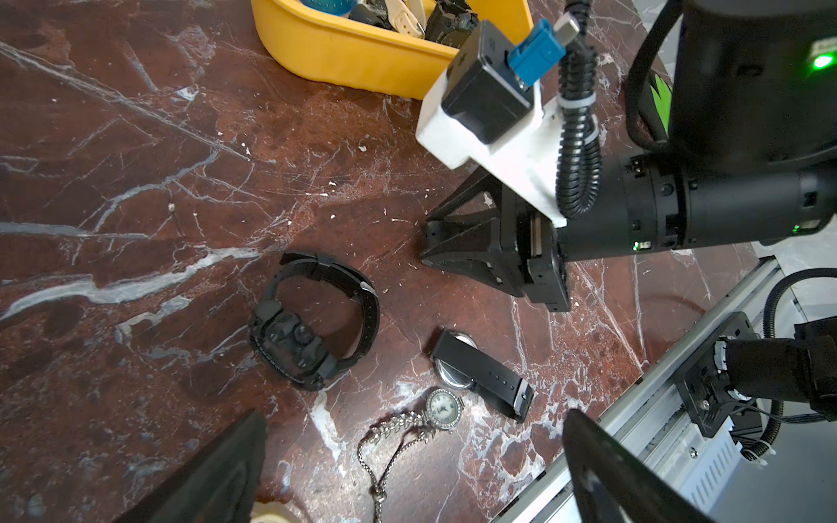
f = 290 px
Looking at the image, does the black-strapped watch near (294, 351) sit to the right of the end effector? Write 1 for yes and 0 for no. 0
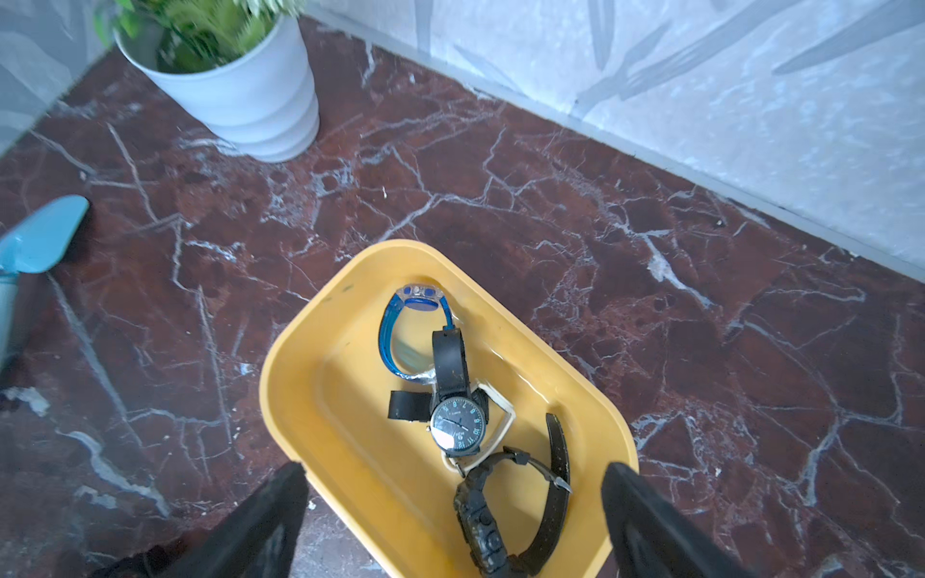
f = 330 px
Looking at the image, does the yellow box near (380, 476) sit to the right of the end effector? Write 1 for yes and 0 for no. 0
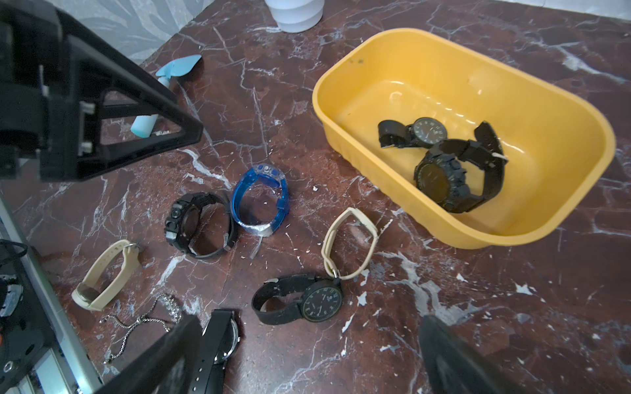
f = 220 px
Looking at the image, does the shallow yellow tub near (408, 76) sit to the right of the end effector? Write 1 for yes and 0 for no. 1
